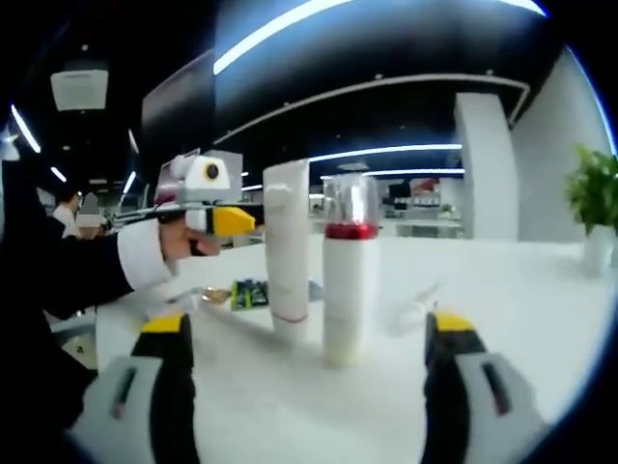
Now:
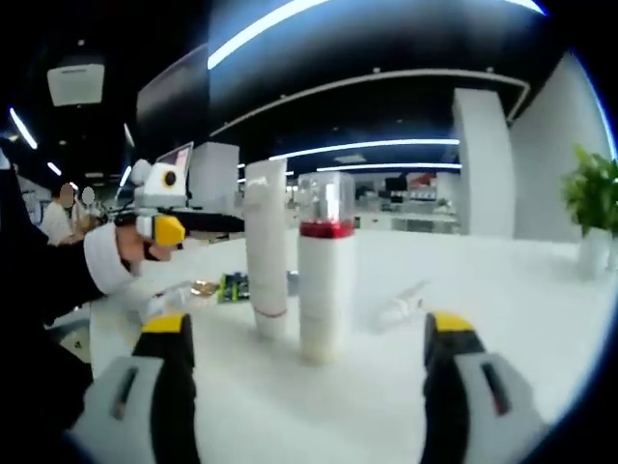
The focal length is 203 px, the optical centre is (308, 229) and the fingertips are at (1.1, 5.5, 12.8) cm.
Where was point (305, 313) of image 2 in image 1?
[330, 315]
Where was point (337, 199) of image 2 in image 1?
[362, 201]
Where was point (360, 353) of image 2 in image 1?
[382, 354]
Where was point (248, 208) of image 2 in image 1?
[271, 211]
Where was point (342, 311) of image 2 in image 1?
[366, 313]
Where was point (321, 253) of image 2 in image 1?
[346, 255]
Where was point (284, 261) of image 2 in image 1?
[305, 266]
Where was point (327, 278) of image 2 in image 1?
[355, 280]
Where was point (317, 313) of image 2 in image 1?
[342, 315]
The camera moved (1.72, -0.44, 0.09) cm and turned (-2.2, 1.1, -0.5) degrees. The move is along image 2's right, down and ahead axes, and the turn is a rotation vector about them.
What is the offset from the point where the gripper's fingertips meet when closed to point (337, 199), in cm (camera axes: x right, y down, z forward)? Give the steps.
Match in image 1: (362, 201)
Lens distortion: too large to triangulate
Depth ≈ 14.9 cm
Right of the camera = (x - centre x) × depth / focal length = (337 - 308) × 14.9 / 203 = 2.1 cm
Down from the camera = (y - centre y) × depth / focal length = (199 - 229) × 14.9 / 203 = -2.2 cm
From the fingertips = (right, down, depth) - fingertips = (2.1, -2.2, 14.9) - (1.1, 5.5, 12.8) = (1.0, -7.7, 2.1) cm
Would closing now pinch that exact spot? no
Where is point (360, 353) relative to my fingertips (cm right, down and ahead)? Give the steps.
Match in image 1: (382, 354)
Lens distortion: too large to triangulate
Depth ≈ 17.7 cm
Right of the camera ≈ 5.5 cm
Down from the camera ≈ 12.9 cm
From the fingertips = (right, down, depth) - fingertips = (5.5, 12.9, 17.7) - (1.1, 5.5, 12.8) = (4.4, 7.4, 4.9) cm
Would closing now pinch that exact spot? no
